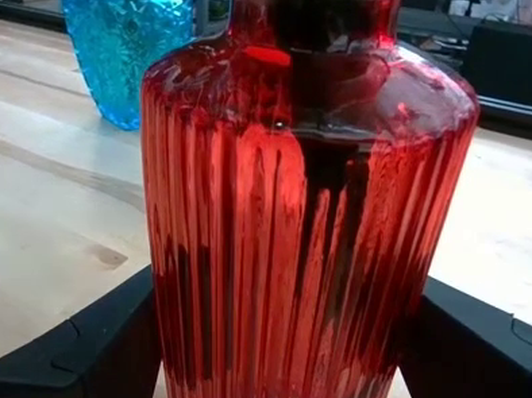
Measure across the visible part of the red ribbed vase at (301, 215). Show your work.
True size ≈ 4.9 cm
Opposite edges: (147, 215), (446, 215)
Size in the image = 446 − 147 = 299 px
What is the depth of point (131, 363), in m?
0.078
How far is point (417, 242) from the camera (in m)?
0.068
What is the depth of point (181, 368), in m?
0.087
